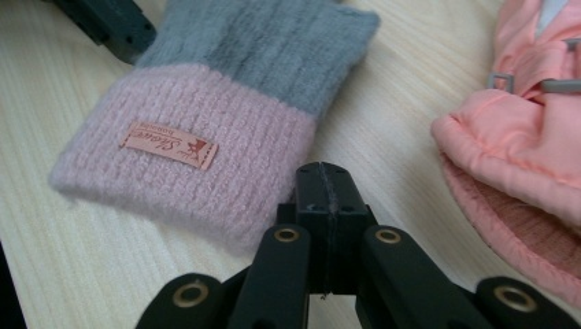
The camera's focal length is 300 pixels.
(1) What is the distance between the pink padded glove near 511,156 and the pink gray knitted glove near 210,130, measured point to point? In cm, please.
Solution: 10.1cm
